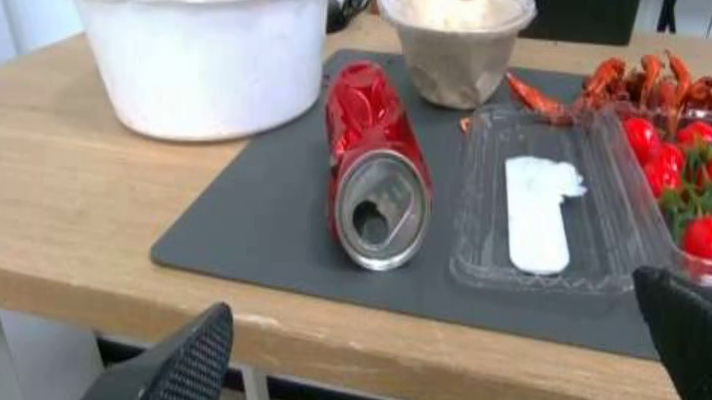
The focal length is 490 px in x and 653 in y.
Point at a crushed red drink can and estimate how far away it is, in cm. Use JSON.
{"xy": [381, 188], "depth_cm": 26.8}
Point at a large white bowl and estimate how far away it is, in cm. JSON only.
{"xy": [205, 38], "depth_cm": 35.7}
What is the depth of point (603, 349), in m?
0.238
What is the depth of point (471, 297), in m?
0.266
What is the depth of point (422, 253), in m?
0.296
